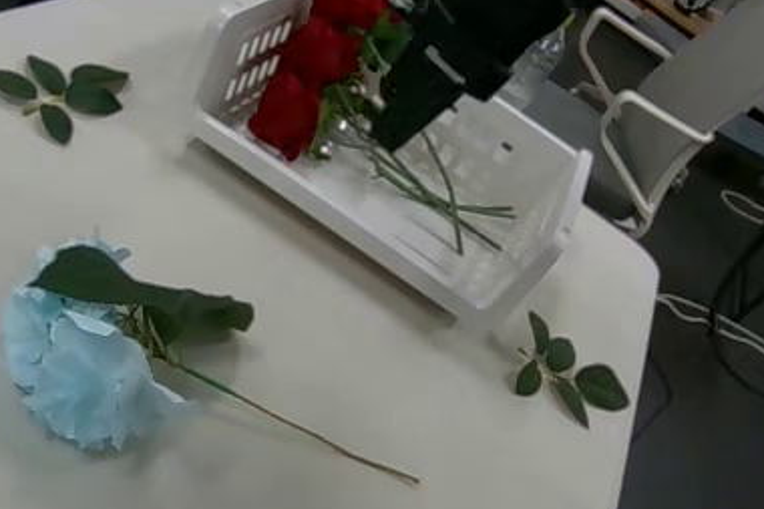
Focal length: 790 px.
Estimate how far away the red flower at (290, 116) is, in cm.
76.6
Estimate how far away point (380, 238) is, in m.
0.704
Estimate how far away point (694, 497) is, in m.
2.143
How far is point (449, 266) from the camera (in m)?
0.787
